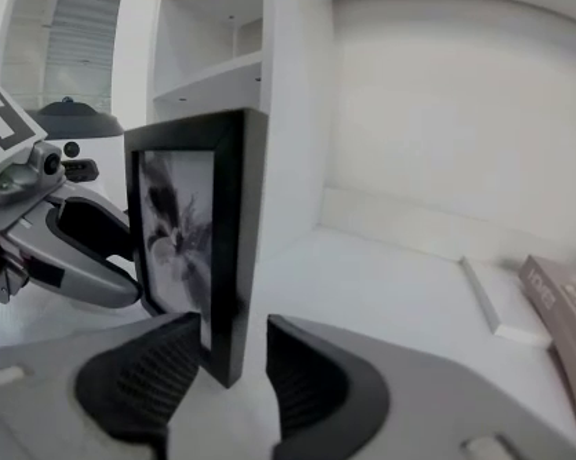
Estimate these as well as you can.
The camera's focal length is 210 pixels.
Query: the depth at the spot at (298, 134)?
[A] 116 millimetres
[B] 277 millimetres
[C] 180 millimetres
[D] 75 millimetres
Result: B
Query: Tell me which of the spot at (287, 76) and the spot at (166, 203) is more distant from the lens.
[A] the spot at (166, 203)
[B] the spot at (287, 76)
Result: B
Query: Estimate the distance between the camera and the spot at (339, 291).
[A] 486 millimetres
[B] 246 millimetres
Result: B
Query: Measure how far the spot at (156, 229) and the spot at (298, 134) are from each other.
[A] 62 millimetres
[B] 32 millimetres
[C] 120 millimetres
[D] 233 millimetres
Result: D
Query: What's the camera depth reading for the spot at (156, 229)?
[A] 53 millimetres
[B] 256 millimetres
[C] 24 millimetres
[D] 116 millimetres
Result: D
